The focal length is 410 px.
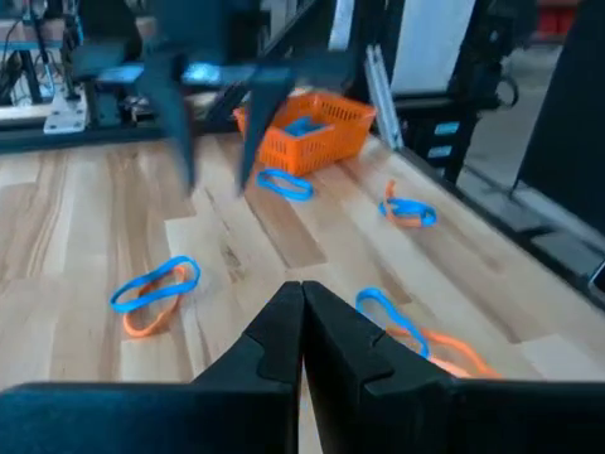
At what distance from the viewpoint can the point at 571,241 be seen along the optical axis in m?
1.945

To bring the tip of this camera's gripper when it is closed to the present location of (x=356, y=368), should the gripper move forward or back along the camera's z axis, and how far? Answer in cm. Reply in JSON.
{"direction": "back", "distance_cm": 4.7}

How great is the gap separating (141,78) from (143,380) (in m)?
0.191

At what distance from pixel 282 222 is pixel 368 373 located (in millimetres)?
346

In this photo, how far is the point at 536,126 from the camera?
6.976ft

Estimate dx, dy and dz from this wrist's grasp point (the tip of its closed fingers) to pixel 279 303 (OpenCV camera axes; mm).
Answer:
(-6, -3, -21)

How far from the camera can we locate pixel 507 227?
0.426 meters

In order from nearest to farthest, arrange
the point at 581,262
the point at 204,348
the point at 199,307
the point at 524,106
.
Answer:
1. the point at 204,348
2. the point at 199,307
3. the point at 581,262
4. the point at 524,106

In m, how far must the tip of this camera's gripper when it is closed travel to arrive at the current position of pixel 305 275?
0.234

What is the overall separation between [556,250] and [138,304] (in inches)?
79.16

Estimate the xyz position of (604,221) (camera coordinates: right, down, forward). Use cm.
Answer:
(132.1, -2.5, 189.9)

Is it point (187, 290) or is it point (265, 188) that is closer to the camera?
point (187, 290)

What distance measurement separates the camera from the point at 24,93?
202.0 cm

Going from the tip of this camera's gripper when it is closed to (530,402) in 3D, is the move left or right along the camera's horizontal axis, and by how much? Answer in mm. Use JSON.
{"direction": "right", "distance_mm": 19}

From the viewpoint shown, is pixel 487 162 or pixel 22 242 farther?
pixel 487 162

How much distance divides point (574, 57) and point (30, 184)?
7.175ft

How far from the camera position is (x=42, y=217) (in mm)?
378

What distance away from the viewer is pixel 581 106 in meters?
1.888

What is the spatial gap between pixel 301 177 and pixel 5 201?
1.053 feet

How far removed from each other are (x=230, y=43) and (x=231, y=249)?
0.178 meters

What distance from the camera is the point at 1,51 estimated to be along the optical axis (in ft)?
4.134

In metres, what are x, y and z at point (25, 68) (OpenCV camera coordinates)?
(-1.557, -0.893, 2.160)

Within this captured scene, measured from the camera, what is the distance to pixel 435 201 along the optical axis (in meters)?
0.463

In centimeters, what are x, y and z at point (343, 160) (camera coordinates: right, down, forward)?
(5.1, -8.5, 53.1)

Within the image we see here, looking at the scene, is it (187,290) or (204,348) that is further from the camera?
(187,290)

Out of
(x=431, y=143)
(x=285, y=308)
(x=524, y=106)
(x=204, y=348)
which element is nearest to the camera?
(x=285, y=308)

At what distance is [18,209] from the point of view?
0.386 m
